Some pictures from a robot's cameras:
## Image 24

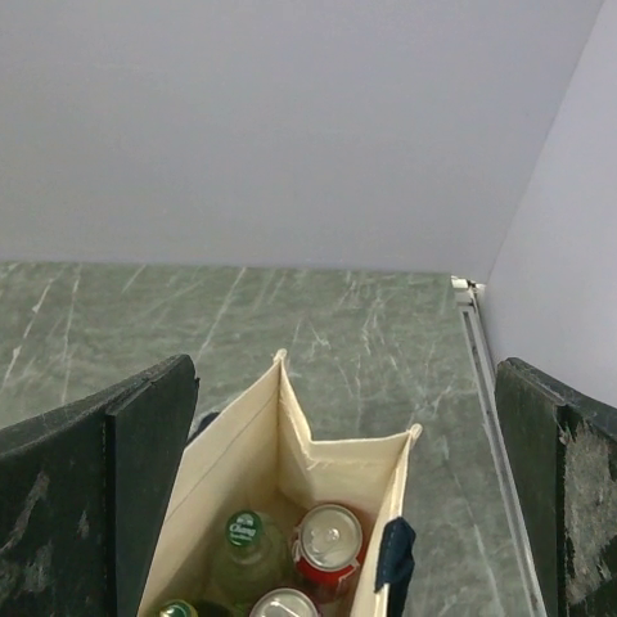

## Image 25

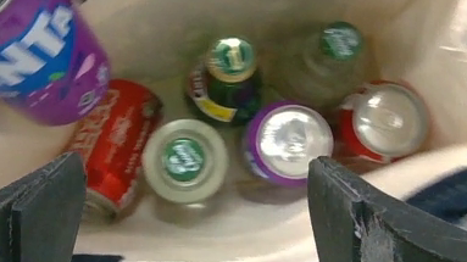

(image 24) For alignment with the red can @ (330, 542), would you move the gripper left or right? left
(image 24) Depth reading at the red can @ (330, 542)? 16.7 inches
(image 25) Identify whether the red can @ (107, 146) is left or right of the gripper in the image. left
